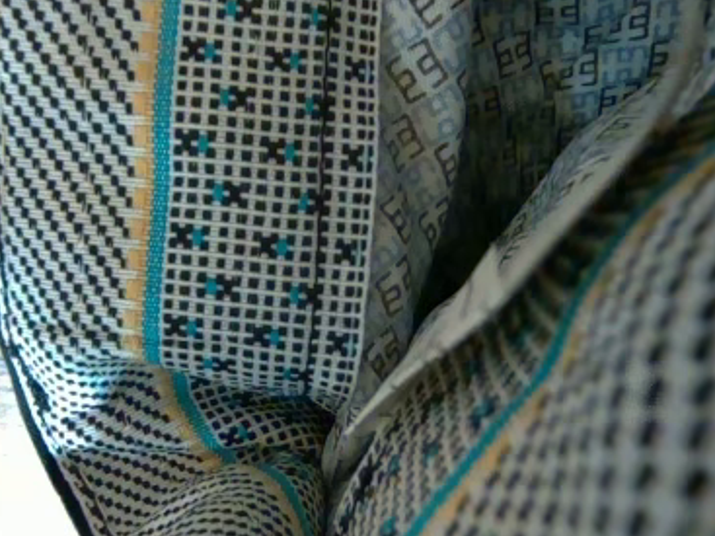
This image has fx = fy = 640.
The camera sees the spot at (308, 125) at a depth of 3.2 in.
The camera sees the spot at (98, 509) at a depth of 3.6 in.
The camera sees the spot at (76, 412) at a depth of 3.7 in.
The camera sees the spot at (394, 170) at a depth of 3.3 in.
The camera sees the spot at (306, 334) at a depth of 3.5 in.
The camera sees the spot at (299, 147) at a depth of 3.2 in.
